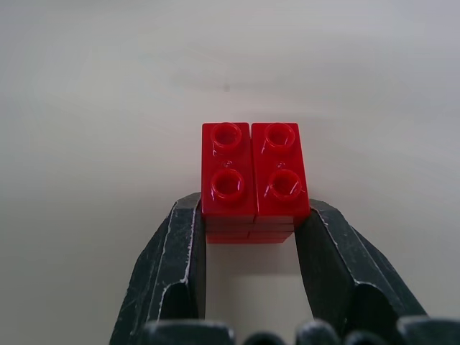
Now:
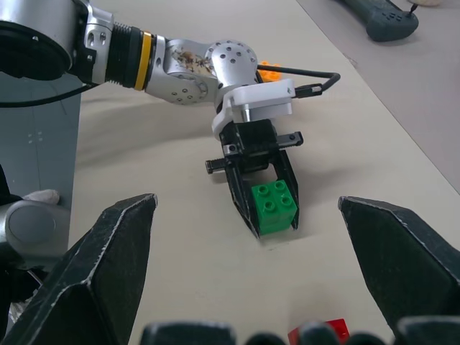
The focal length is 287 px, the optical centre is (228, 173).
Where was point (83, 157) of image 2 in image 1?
out of view
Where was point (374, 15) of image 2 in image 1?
out of view
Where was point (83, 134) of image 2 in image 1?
out of view
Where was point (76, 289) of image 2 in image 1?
on the gripper
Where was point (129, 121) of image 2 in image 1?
out of view
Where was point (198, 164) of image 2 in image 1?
out of view
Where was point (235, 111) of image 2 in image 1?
out of view
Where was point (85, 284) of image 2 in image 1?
on the gripper
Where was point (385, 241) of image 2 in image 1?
on the gripper
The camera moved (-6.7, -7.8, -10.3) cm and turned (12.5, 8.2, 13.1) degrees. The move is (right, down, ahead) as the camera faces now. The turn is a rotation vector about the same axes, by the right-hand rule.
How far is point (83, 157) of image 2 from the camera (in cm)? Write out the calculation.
In image 1: out of view, so can't triangulate
Depth: about 29.6 cm
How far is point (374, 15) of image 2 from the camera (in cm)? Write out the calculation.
In image 1: out of view, so can't triangulate
Depth: about 46.4 cm
